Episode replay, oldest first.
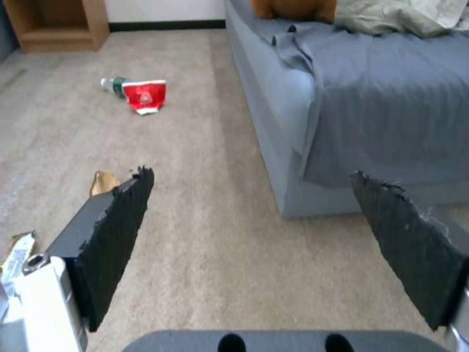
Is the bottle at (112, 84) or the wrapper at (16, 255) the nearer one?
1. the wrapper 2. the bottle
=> 1. the wrapper
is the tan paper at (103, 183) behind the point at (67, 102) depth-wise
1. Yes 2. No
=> 2. No
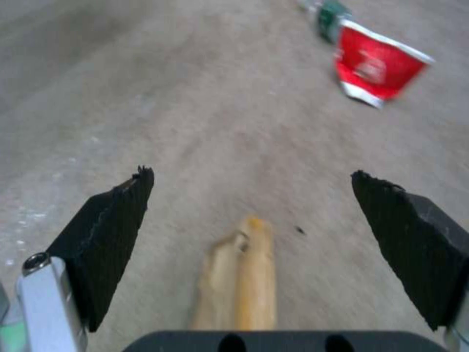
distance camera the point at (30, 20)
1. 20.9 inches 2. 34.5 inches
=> 1. 20.9 inches
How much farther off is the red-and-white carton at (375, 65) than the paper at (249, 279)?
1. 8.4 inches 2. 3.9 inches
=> 1. 8.4 inches
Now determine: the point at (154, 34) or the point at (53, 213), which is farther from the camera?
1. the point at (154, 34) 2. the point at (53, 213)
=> 1. the point at (154, 34)
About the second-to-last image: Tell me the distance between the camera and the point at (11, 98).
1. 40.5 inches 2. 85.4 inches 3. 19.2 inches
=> 1. 40.5 inches
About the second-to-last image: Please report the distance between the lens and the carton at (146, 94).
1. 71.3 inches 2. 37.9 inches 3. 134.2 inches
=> 2. 37.9 inches
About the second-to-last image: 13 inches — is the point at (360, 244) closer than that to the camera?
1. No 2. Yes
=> 1. No
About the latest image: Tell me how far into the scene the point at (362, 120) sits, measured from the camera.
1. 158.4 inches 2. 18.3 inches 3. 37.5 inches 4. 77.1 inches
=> 2. 18.3 inches
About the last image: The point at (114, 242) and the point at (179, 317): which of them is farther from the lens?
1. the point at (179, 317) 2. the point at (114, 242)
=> 1. the point at (179, 317)
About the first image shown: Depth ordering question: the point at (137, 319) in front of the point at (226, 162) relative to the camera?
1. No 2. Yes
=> 2. Yes
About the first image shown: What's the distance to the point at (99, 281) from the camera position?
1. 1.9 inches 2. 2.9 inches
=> 2. 2.9 inches
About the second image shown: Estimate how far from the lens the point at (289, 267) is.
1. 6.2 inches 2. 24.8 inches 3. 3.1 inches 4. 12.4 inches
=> 4. 12.4 inches
